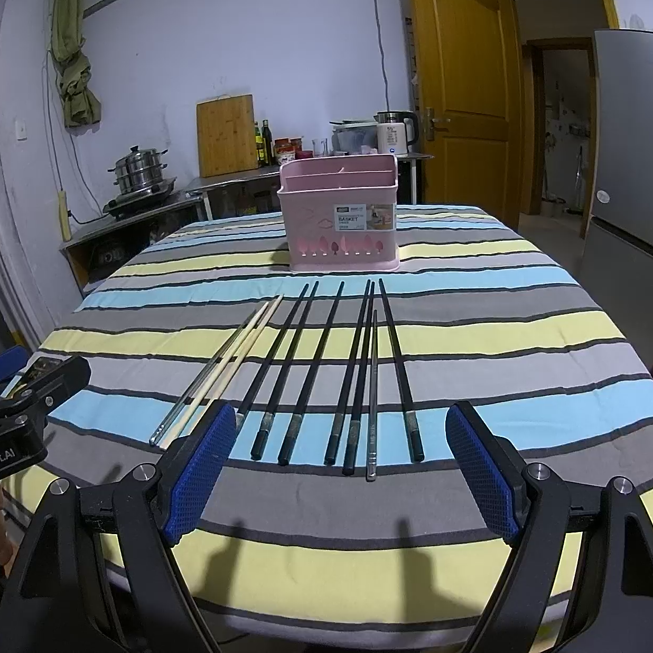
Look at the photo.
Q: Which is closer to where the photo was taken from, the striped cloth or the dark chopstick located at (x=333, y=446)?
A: It looks like the striped cloth is nearer.
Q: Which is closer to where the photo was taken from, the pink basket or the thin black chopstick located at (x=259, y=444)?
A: It looks like the thin black chopstick is nearer.
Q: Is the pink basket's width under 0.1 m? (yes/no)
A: no
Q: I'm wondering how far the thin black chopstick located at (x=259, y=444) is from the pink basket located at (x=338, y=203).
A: 0.281 m
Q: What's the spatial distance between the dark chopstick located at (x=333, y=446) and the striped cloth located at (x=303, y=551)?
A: Approximately 0.076 m.
